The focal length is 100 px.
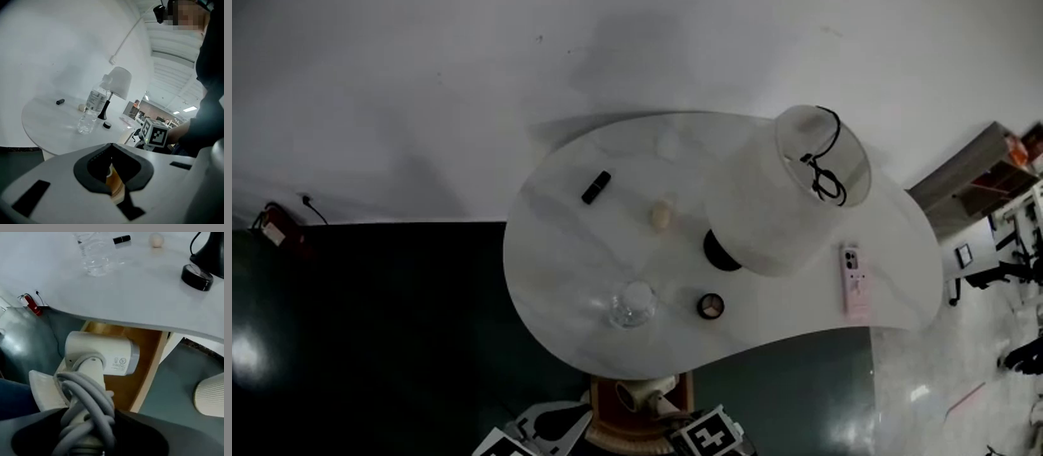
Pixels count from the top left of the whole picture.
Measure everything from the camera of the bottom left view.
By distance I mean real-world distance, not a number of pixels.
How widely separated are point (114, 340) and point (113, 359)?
0.03 metres

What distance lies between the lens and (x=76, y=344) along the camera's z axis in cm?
12.4

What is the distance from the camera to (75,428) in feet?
0.18

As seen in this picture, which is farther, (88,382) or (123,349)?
(123,349)

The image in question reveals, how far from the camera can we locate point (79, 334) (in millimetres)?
131

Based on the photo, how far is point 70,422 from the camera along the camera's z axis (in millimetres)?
61

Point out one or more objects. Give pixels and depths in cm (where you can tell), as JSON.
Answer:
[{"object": "open wooden drawer", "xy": [148, 362]}, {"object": "white hair dryer", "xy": [102, 356], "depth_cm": 12.7}]

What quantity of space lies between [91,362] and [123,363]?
0.154 ft

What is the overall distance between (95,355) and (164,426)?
100 millimetres

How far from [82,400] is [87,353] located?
63 mm

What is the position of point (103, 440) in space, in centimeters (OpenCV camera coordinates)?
(-0.3, 7.5, 5.6)

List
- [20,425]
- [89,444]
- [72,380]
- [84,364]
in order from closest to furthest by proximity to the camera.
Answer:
1. [20,425]
2. [89,444]
3. [72,380]
4. [84,364]

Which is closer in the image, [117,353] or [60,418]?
[60,418]

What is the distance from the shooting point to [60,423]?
6.0cm

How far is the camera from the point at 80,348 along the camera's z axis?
0.12 meters

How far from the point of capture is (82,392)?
0.07 m

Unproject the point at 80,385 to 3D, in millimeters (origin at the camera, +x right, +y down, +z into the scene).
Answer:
(-27, 37, 79)

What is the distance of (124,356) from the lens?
0.14 metres
